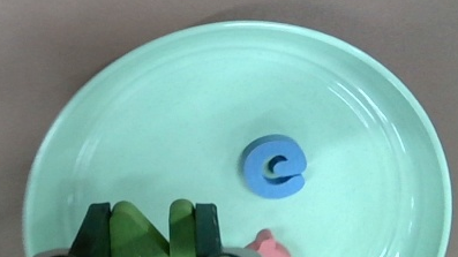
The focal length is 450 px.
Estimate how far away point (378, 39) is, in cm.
21.4
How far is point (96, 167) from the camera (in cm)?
21.9
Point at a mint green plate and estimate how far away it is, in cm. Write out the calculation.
Location: (154, 133)
Endpoints: (54, 122), (449, 190)
Apparent size = √((449 - 54)² + (190 - 122)²) = 401 px
True size ≈ 17.9 cm
Distance from the camera = focal length × true size / apparent size = 450 × 17.9 / 401 = 20.1 cm
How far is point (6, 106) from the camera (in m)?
0.218
